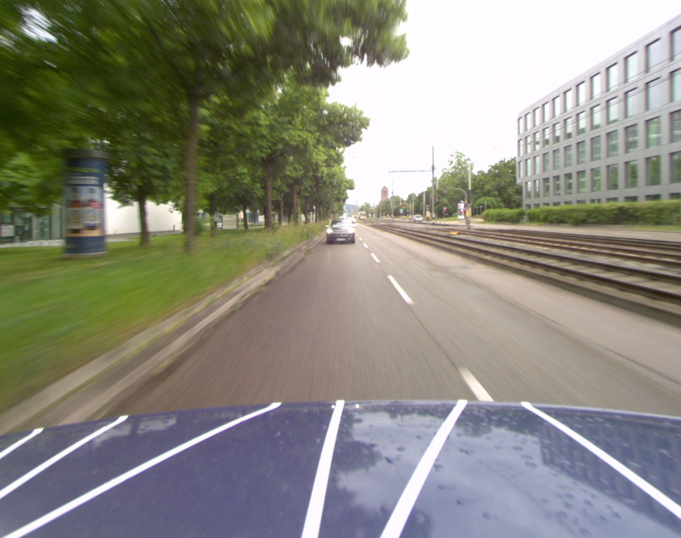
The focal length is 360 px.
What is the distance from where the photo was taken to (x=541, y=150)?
50.3 metres

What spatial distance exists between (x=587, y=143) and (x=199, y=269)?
164 feet

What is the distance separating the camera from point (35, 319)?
127 inches

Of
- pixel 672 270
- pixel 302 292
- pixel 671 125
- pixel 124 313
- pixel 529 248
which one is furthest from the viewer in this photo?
pixel 671 125

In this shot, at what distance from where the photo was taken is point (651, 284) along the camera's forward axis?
7876 mm

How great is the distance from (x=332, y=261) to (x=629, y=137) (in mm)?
38512

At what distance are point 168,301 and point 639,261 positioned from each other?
1405cm

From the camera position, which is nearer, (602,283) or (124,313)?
(124,313)

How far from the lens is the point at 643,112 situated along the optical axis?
32525 millimetres

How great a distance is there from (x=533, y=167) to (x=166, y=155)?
174 ft

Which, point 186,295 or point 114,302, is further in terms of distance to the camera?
point 186,295

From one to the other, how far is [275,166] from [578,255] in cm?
1404

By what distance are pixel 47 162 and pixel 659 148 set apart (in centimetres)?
4435

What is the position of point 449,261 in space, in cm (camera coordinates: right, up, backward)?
(386, 32, -1286)

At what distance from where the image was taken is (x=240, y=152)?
56.3 ft

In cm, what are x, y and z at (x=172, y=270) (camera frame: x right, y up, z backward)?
(-309, 0, -670)

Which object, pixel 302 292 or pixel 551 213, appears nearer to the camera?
pixel 302 292

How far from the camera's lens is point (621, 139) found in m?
35.5

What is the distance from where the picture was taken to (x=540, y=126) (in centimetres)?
4984

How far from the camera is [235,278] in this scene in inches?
325

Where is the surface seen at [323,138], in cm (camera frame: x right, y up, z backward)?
(-88, 686, -1820)

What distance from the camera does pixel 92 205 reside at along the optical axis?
43.4 ft

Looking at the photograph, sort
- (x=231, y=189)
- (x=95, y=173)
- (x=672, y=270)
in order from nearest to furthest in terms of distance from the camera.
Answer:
(x=672, y=270), (x=95, y=173), (x=231, y=189)
